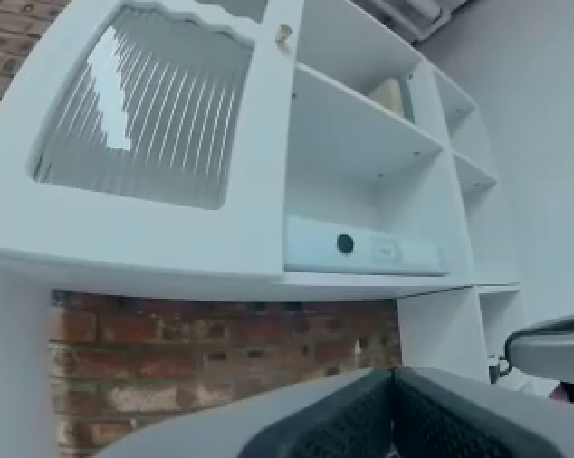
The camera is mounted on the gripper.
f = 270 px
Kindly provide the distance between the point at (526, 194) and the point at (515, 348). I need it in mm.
approximately 939 mm
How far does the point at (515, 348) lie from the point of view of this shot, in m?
approximately 0.134 m
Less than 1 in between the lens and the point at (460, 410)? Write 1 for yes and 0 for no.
0
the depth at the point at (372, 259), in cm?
approximately 36.2 cm
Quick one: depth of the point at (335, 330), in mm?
approximately 683 mm
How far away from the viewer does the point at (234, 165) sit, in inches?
approximately 11.7 in
